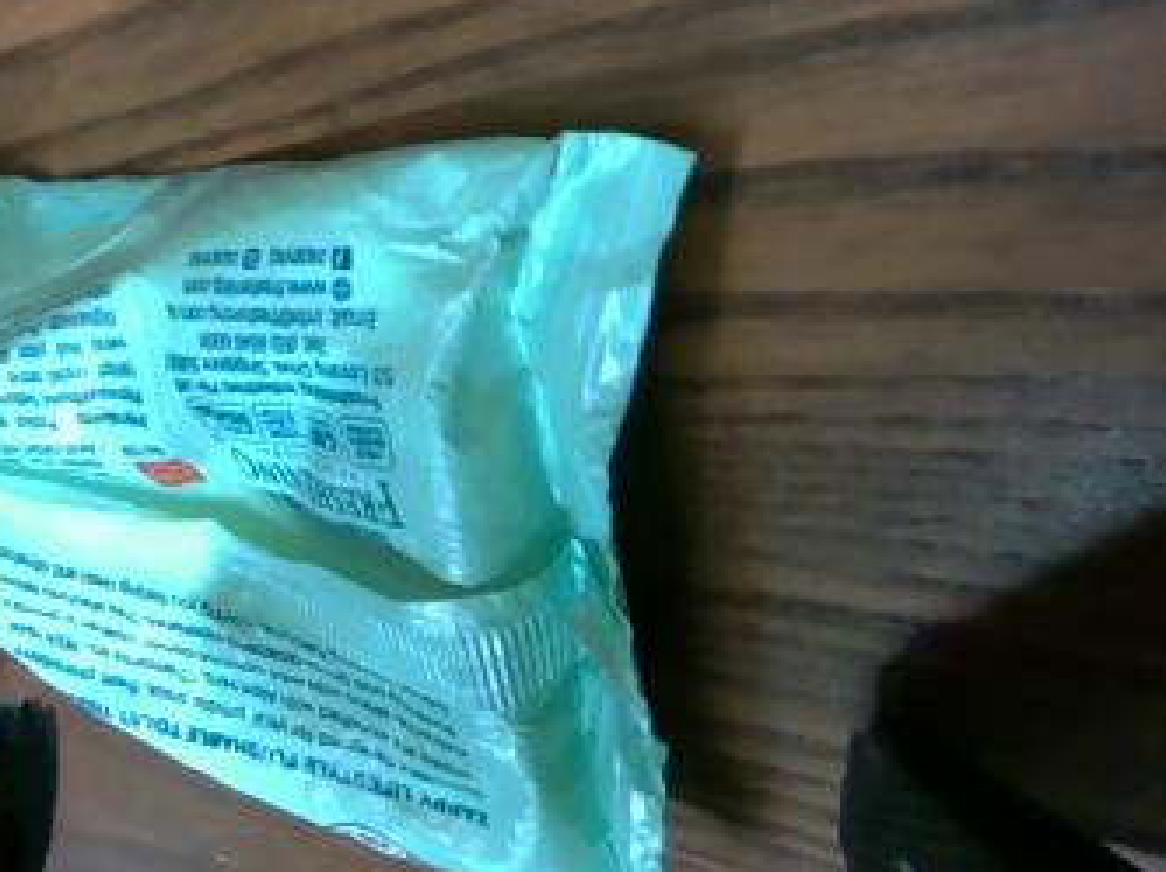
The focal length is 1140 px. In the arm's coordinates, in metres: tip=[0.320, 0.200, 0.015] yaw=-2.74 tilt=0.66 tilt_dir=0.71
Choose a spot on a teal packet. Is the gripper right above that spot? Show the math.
Teal packet: at (225, 404)
Where the gripper would land: (471, 743)
Error right in the picture ~ -0.027 m
Error up in the picture ~ 0.023 m
Picture right, in the arm's axes = (cos(yaw), sin(yaw)) = (cos(-2.74), sin(-2.74)) = (-0.920, -0.391)
Picture up, in the arm's axes = (-sin(yaw), cos(yaw)) = (0.391, -0.920)
Move = error right * picture right + error up * picture up = -0.027 * (-0.920, -0.391) + 0.023 * (0.391, -0.920) = (0.034, -0.011) m
Target = tip + move = (0.320, 0.200) + (0.034, -0.011) = (0.354, 0.189) m
Length of the move = sqrt(0.034**2 + (-0.011)**2) = 0.036 m
Lined up (within 0.02 m)? 0.036 >= 0.02, so no
